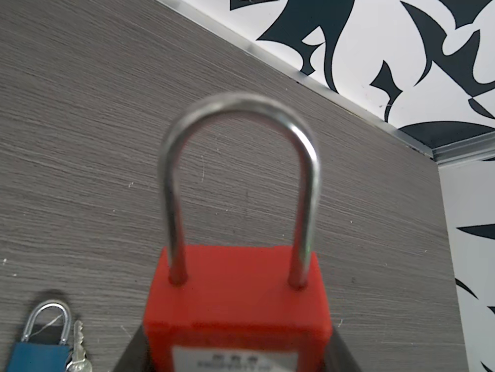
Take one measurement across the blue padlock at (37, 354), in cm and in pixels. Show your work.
Physical size ~ 3.8 cm
Edges: (14, 347), (66, 363)
Apparent size = sqrt((66 - 14)**2 + (363 - 347)**2) = 54 px
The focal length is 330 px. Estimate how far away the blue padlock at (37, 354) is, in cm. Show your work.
Distance from the camera = focal length * physical size / apparent size = 330 * 3.8 / 54 = 23.2 cm
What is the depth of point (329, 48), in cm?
51.7
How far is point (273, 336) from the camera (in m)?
0.070
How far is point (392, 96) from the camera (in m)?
0.610
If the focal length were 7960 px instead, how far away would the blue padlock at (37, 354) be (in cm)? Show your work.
Distance from the camera = focal length * physical size / apparent size = 7960 * 3.8 / 54 = 560.1 cm
